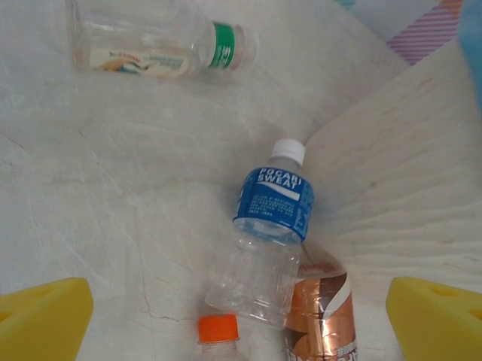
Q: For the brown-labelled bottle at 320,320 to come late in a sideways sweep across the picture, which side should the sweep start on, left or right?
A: left
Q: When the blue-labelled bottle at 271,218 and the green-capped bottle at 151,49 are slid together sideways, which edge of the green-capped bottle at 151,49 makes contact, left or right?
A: right
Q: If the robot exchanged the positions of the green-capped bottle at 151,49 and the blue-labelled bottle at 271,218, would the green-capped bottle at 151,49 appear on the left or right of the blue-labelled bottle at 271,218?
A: right
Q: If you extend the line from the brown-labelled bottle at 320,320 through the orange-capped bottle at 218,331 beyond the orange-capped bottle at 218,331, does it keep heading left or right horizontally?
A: left
